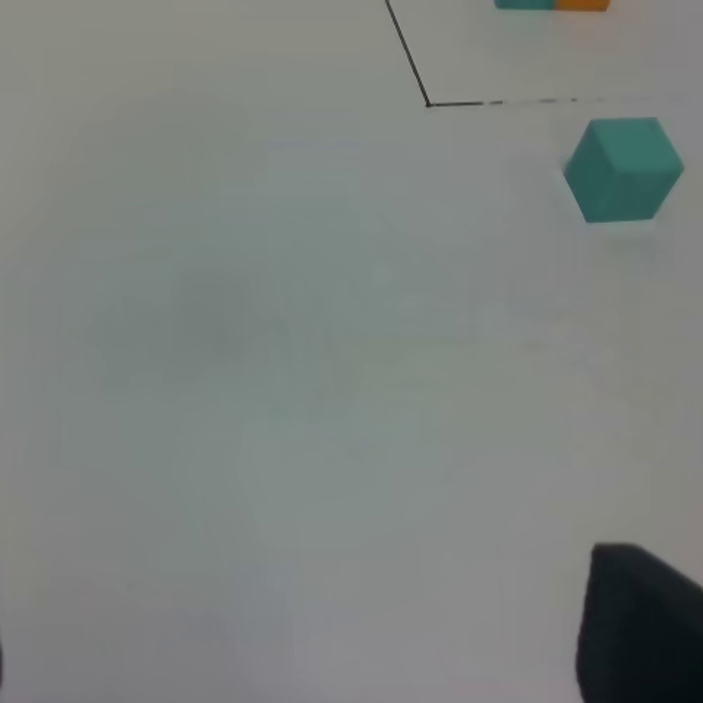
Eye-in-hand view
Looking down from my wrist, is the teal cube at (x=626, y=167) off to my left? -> No.
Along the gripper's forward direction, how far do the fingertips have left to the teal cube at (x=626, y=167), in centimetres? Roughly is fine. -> Roughly 37 centimetres.
